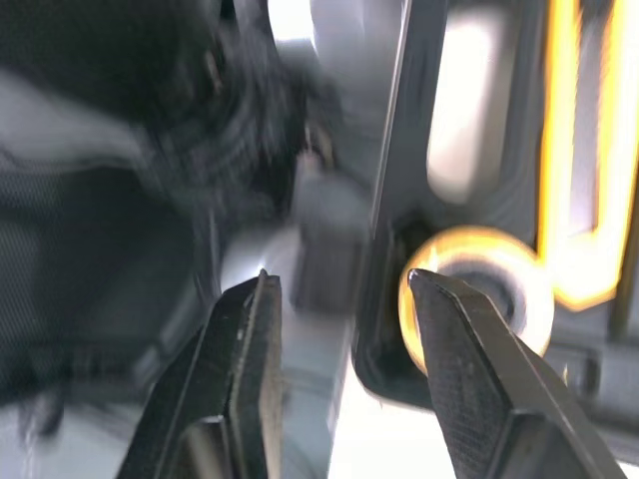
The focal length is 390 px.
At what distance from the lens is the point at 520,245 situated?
136 mm

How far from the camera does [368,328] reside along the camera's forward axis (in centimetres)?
13.8

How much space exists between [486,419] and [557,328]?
0.276ft

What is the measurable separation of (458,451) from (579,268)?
0.088 m

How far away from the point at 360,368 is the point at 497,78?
0.130 meters

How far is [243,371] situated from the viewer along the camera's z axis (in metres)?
0.062

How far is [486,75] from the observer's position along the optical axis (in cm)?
16.3

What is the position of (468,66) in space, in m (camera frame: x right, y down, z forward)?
(0.064, -0.076, 0.167)

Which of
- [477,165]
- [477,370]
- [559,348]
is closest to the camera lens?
[477,370]

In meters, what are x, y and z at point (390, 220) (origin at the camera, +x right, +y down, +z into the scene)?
(0.026, -0.008, 0.144)

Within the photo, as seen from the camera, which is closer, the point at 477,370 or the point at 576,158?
the point at 477,370

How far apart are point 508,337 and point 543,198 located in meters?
0.090

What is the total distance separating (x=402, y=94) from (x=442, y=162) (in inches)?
1.25

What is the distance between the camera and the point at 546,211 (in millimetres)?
135

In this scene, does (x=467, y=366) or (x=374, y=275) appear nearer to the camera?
(x=467, y=366)

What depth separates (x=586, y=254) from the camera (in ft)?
0.421

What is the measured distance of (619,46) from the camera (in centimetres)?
13.7

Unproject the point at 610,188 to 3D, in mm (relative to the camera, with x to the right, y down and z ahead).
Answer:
(99, -18, 130)

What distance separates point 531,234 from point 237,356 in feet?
0.382

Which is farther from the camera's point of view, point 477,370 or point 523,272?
point 523,272

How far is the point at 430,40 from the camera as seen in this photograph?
154mm

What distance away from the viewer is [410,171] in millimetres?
151

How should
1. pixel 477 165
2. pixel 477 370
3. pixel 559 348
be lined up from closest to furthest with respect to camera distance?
pixel 477 370
pixel 559 348
pixel 477 165
